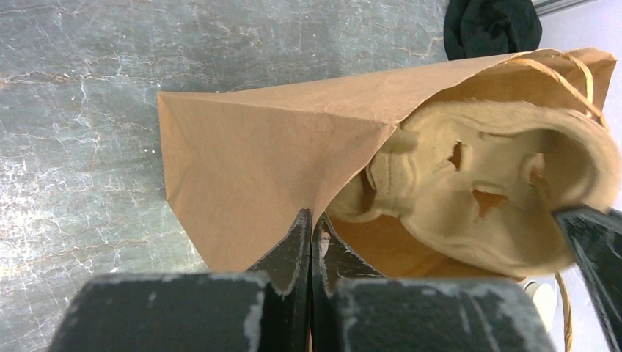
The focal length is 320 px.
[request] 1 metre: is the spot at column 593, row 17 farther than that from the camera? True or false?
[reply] False.
